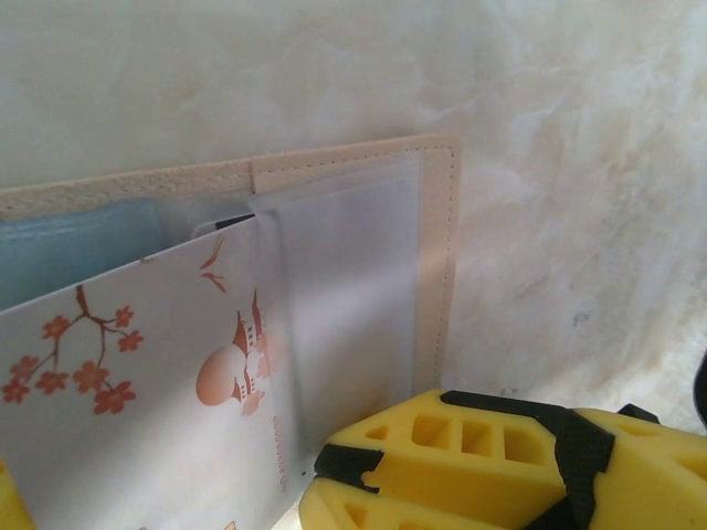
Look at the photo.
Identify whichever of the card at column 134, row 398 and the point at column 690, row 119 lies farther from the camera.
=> the point at column 690, row 119
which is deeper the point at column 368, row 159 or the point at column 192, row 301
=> the point at column 368, row 159
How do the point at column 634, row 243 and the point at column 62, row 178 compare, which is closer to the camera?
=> the point at column 62, row 178
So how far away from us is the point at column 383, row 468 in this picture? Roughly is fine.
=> around 11 cm
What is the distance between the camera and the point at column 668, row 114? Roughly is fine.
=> around 19 cm
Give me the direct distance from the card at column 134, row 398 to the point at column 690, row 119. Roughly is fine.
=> around 25 cm
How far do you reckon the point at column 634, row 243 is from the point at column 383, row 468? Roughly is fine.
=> around 17 cm
